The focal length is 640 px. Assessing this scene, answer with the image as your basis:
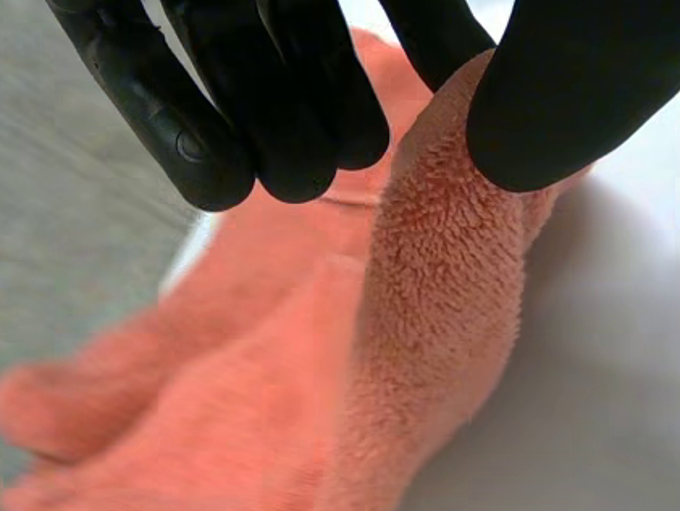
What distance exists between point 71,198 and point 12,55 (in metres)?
0.142

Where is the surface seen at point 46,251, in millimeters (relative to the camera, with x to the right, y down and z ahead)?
(-278, -5, 611)

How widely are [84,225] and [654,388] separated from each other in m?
0.548

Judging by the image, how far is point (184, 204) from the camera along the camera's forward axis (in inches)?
26.87

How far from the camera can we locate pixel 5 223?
0.592 metres

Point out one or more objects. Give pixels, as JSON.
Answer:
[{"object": "orange towel", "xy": [399, 351]}]

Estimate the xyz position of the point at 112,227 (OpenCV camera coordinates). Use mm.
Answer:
(-228, -29, 643)

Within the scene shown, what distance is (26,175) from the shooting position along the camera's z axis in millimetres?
599

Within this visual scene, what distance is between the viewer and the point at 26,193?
0.600 m

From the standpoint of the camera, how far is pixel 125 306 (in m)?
0.653

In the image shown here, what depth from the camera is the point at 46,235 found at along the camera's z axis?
24.04 inches

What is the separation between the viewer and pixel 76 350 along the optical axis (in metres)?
0.629

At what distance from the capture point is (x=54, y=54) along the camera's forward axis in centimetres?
60.7
